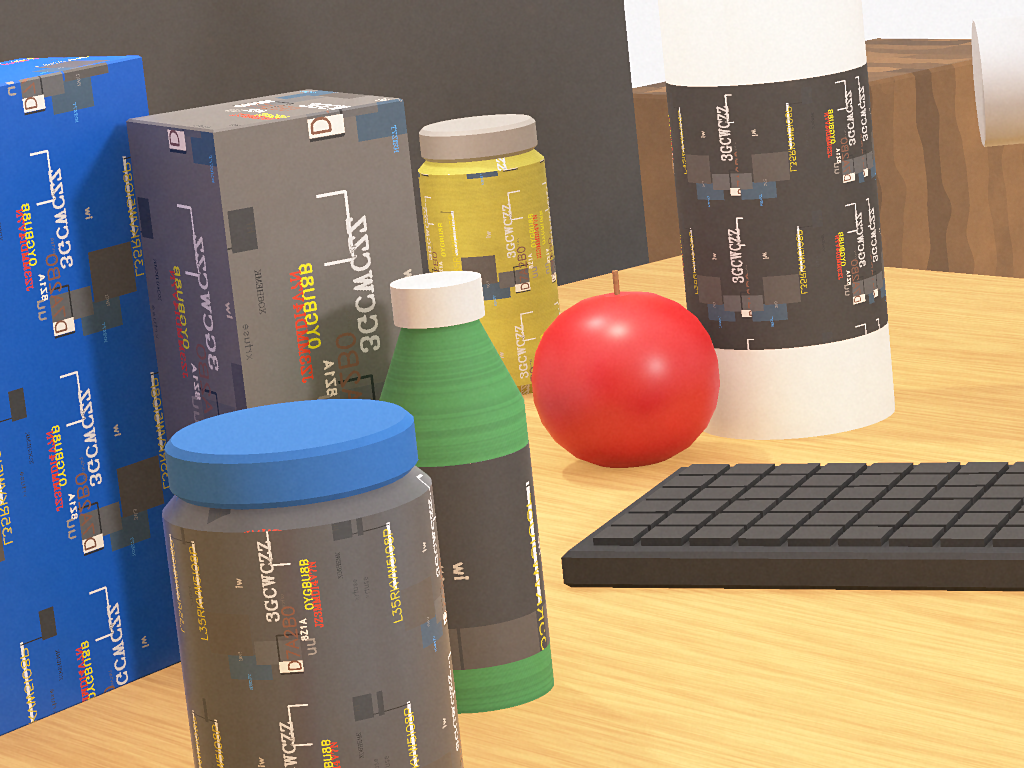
The distance from the camera to the jar @ (309, 590) is 0.860 m.
The distance from the camera to point (334, 761) is 0.869 m.
The distance from the camera to the bottle @ (474, 488) is 1.050 m.
The distance from the camera to point (642, 357) is 1.345 m.
The distance from the camera to point (399, 683) is 0.874 m.
